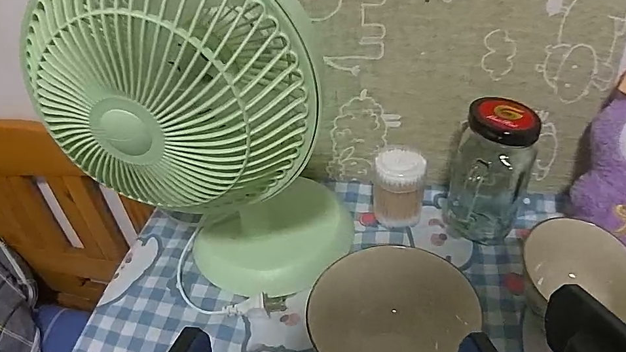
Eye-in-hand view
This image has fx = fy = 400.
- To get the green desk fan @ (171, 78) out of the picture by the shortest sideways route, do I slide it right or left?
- left
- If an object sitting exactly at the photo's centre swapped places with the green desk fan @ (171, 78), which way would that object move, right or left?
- left
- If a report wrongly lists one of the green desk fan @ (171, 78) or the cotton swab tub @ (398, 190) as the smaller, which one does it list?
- the green desk fan
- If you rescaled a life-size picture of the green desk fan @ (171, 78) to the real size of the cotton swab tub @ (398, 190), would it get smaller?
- yes
